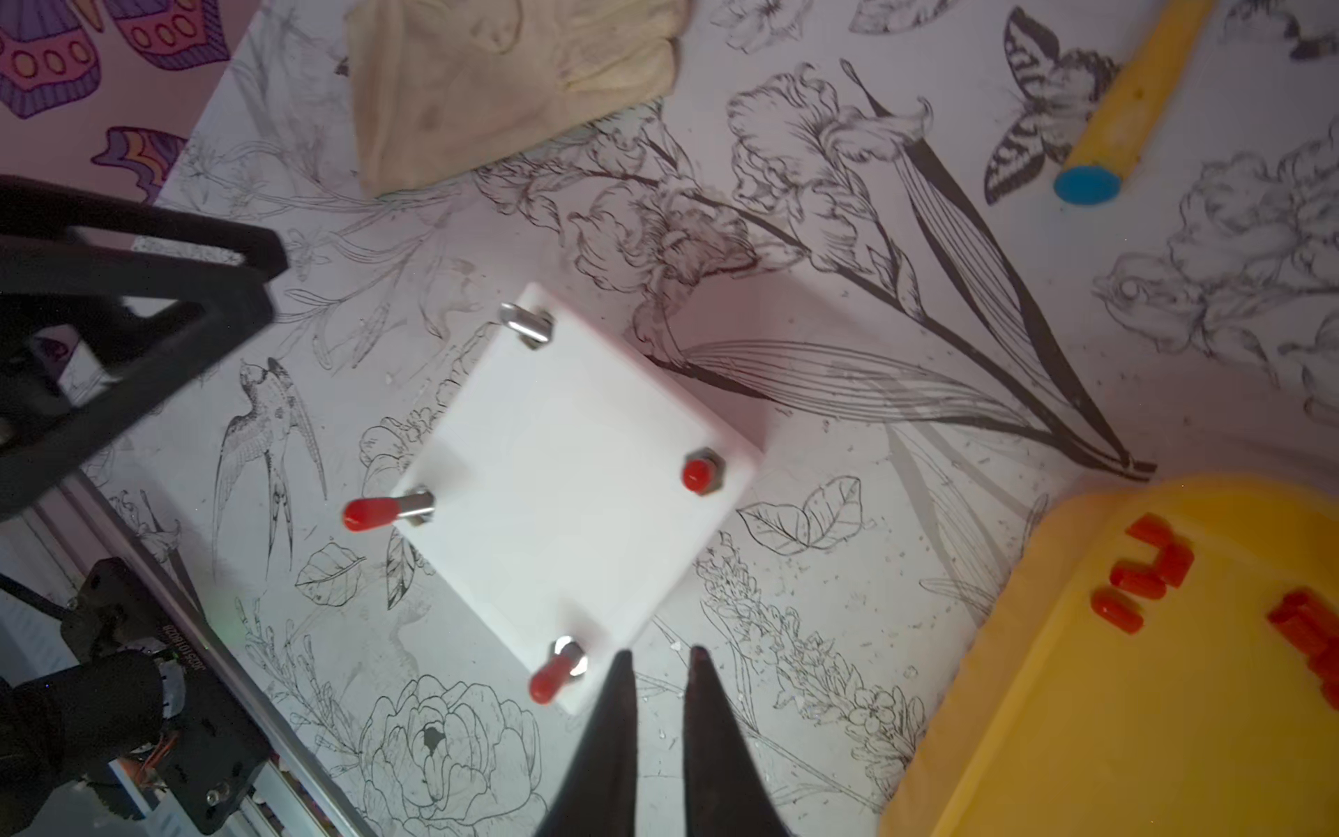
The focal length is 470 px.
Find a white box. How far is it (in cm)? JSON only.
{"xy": [579, 492], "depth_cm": 16.8}
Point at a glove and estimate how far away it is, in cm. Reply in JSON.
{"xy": [508, 79], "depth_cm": 30.5}
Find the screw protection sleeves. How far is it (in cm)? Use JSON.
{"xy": [1152, 573], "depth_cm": 21.4}
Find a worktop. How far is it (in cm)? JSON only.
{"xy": [870, 326], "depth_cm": 25.4}
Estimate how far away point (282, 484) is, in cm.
33.5
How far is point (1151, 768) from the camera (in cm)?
21.3
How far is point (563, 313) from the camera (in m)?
0.17
